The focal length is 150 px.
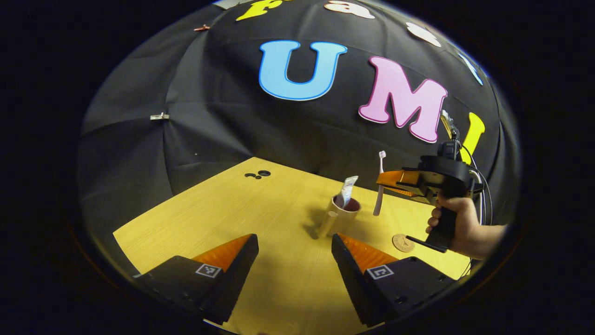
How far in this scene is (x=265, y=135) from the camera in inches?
24.25

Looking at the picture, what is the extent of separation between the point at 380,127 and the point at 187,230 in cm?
68.1

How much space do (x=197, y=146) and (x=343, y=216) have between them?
0.683 m

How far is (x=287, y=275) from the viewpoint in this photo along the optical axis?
0.219 metres

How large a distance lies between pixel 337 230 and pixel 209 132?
2.198ft

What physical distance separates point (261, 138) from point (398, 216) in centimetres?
67.3

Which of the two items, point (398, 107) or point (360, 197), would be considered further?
point (360, 197)

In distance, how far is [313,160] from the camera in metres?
0.629

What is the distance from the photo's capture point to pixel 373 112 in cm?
43.8

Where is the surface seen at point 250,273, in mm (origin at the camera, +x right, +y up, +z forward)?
(-86, -214, 204)

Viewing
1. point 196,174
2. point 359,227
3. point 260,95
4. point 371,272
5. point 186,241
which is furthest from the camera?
point 196,174

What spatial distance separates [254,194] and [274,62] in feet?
1.823

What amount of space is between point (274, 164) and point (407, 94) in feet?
2.160

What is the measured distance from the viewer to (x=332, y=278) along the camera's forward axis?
21.9cm

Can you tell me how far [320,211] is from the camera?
1.412 feet

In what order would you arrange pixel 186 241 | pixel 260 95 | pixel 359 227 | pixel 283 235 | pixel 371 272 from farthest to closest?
1. pixel 260 95
2. pixel 359 227
3. pixel 283 235
4. pixel 186 241
5. pixel 371 272

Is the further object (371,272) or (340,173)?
(340,173)

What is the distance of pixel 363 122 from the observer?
472mm

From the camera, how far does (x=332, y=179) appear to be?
0.651m

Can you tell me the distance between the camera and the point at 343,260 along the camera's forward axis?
0.327 ft

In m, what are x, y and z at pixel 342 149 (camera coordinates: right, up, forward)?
(0.178, 0.098, 0.559)

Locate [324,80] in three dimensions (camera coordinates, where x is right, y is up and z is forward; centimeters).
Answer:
(9.7, 36.1, 42.5)

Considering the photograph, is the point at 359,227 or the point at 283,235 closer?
the point at 283,235
